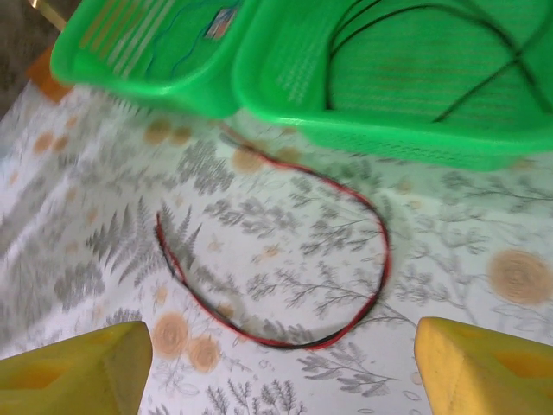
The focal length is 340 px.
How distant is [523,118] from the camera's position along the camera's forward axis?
27.3 cm

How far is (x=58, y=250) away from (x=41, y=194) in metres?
0.106

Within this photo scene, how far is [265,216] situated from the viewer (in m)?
0.328

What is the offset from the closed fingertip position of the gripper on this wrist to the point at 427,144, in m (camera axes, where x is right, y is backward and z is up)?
(0.090, -0.114, 0.074)

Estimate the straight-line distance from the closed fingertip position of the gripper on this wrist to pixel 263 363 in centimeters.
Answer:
20.4

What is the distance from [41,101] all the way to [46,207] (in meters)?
0.224

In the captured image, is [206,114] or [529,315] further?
[206,114]

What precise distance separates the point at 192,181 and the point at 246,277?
0.133 meters

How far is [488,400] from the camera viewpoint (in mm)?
63

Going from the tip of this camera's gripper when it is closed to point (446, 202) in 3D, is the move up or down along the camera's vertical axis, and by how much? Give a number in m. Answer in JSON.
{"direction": "up", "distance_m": 0.039}

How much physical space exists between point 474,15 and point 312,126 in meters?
0.237

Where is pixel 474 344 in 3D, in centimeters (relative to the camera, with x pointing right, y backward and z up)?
(4.3, -7.4, -3.0)

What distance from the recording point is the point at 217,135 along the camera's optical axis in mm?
391

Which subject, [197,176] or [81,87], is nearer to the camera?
[197,176]

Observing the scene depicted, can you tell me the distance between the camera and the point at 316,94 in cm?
35.3

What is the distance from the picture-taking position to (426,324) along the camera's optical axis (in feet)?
0.288

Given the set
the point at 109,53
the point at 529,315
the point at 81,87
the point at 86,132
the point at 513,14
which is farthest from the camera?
the point at 81,87

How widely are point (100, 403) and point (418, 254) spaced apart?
248 mm

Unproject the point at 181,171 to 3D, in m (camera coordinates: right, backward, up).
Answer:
(-0.113, -0.388, 0.041)

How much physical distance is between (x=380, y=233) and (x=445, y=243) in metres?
0.050

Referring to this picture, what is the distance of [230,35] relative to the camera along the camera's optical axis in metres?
0.299

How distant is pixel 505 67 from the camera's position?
300 mm

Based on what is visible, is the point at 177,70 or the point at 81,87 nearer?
the point at 177,70

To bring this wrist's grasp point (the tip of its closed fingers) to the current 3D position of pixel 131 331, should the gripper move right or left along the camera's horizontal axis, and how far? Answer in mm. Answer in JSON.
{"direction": "left", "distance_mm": 38}

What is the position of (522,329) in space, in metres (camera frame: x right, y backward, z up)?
(0.166, -0.227, -0.083)

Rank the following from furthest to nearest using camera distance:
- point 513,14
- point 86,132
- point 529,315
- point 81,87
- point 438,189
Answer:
point 81,87, point 86,132, point 513,14, point 438,189, point 529,315

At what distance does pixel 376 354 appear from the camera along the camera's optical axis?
0.821 feet
